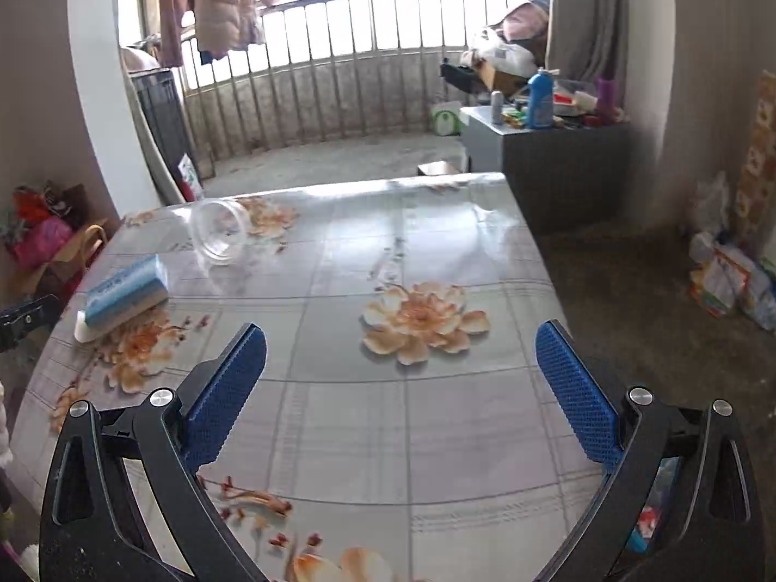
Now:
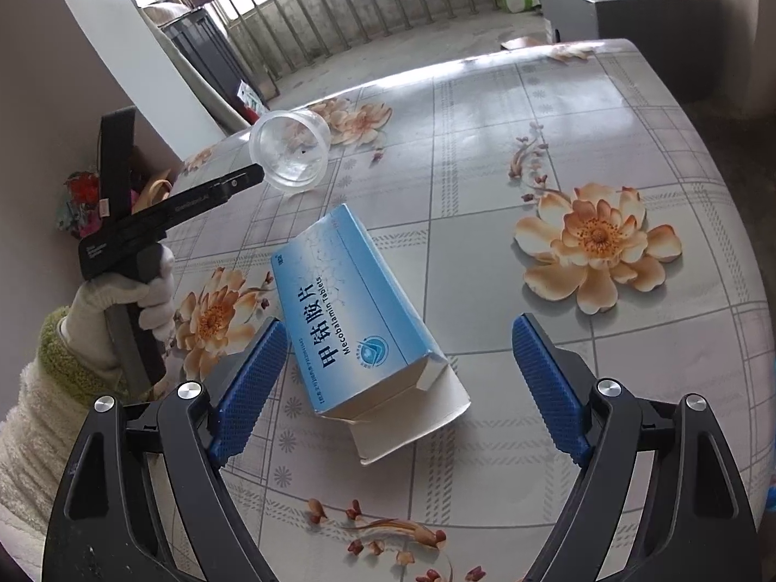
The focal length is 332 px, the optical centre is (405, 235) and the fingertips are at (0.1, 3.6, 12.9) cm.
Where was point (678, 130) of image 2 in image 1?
[516, 244]
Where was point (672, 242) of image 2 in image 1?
[481, 322]
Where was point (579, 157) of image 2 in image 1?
[426, 263]
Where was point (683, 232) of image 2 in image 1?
[493, 316]
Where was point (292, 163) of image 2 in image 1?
[218, 241]
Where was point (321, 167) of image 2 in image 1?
[239, 249]
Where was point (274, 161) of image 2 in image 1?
[205, 237]
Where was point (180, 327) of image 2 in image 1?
[110, 346]
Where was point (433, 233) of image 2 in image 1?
[308, 306]
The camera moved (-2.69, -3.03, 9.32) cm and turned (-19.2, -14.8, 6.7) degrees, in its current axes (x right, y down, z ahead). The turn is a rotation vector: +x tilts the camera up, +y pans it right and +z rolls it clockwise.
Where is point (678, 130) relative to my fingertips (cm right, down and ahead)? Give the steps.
Same point in image 1: (516, 244)
Lens distortion: too large to triangulate
Depth ≈ 19.3 cm
Right of the camera ≈ 22.5 cm
Down from the camera ≈ -8.6 cm
Offset = (right, down, depth) - fingertips = (22.5, -8.6, 19.3) - (0.1, 3.6, 12.9) = (22.4, -12.2, 6.4) cm
Between the fingers? no
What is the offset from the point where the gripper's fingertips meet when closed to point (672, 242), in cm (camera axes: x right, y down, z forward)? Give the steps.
Same point in image 1: (481, 322)
Lens distortion: too large to triangulate
Depth ≈ 15.2 cm
Right of the camera ≈ 16.1 cm
Down from the camera ≈ 0.4 cm
Offset = (right, down, depth) - fingertips = (16.1, 0.4, 15.2) - (0.1, 3.6, 12.9) = (16.0, -3.2, 2.3) cm
Between the fingers? no
